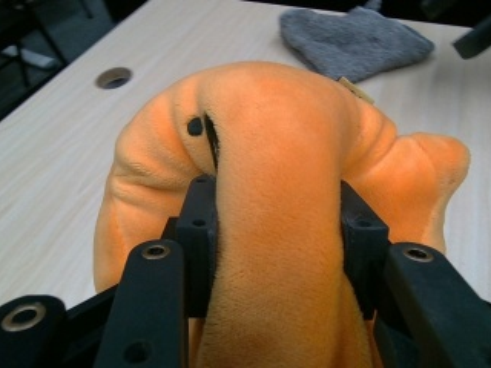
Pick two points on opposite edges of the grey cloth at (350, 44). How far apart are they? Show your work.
Physical size ≈ 16.8 cm
Edges: (291, 46), (432, 43)
Apparent size = sqrt((432 - 291)^2 + (46 - 43)^2) = 141 px
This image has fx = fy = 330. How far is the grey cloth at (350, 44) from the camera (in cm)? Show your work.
Distance = focal length * physical size / apparent size = 330 * 16.8 / 141 = 39.3 cm
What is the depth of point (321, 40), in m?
0.417
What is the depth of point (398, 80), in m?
0.392
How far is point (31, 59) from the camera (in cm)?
166.2
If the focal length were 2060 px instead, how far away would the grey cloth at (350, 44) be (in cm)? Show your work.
Distance = focal length * physical size / apparent size = 2060 * 16.8 / 141 = 245.4 cm
